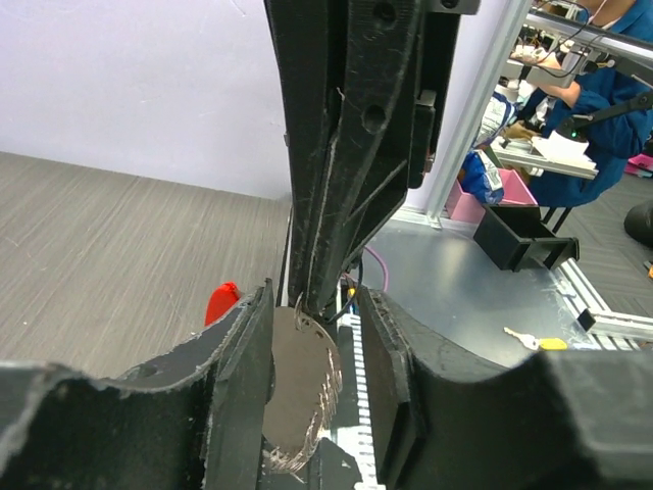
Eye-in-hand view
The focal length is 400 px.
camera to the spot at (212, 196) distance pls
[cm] about 75.3 cm
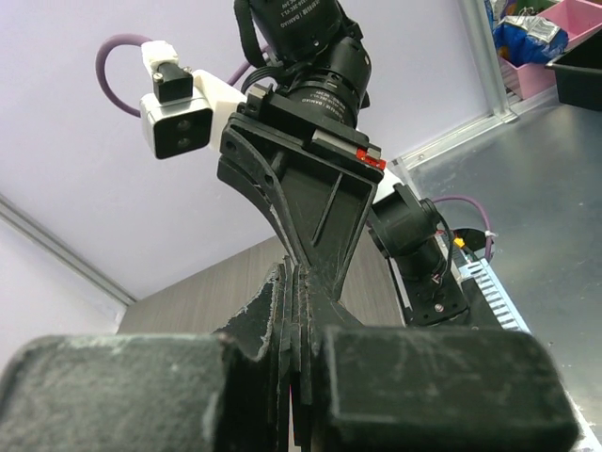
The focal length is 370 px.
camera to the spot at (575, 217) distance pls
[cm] about 48.2 cm
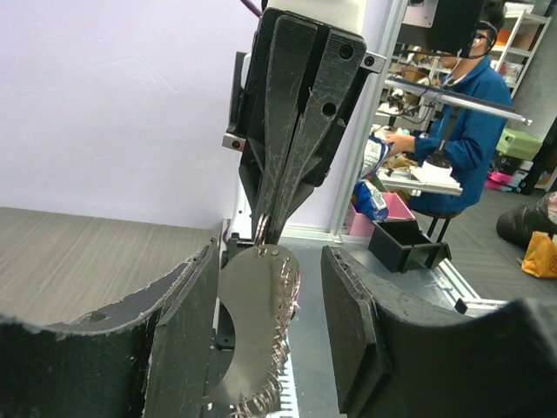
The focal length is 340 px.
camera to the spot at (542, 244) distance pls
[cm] about 246.0 cm
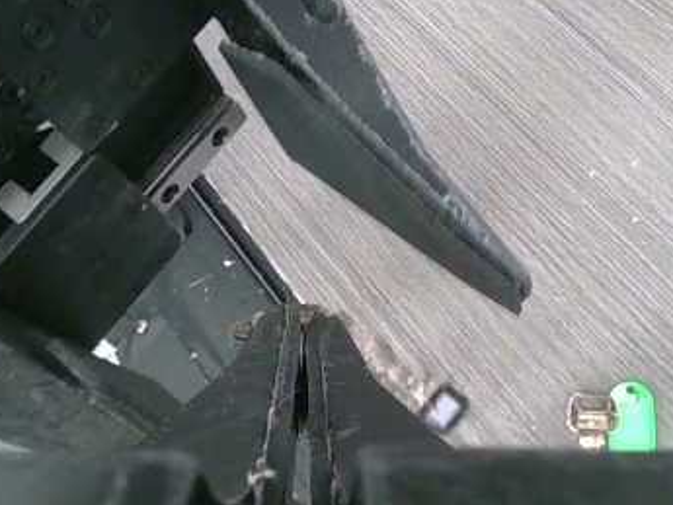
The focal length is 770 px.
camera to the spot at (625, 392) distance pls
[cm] about 39.0 cm
